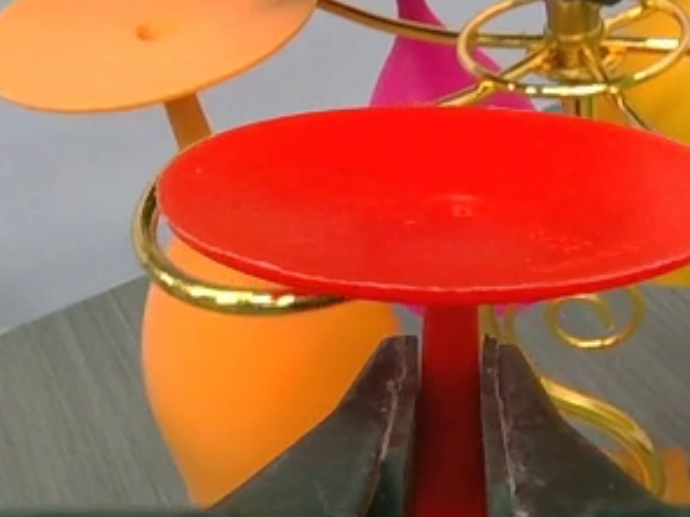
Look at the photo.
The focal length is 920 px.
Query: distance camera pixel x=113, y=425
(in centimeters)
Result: About 59.3 cm from the camera.
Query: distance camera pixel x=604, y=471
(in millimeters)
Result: That's 88 mm.
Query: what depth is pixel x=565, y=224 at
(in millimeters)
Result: That's 115 mm.
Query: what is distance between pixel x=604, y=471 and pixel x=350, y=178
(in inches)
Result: Best guess: 2.3 in.
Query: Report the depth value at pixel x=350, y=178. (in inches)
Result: The camera is 5.2 in from pixel x=350, y=178.
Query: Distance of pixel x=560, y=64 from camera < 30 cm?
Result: yes
